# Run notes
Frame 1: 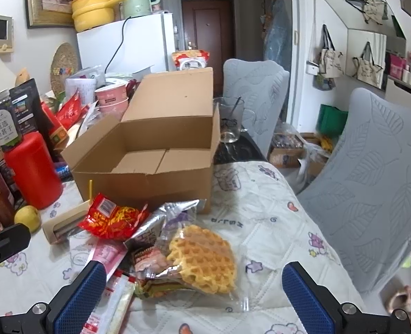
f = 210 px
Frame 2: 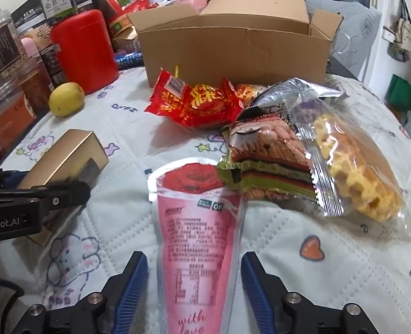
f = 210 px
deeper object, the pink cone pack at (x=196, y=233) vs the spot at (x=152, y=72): the spot at (x=152, y=72)
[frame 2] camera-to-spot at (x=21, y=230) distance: 8 centimetres
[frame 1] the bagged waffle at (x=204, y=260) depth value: 21 centimetres
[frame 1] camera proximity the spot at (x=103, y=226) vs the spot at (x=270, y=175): the spot at (x=103, y=226)
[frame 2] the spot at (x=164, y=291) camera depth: 10 centimetres
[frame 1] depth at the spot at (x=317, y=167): 144 centimetres
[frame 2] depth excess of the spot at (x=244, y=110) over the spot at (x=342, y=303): 7 centimetres
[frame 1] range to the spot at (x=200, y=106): 51 centimetres
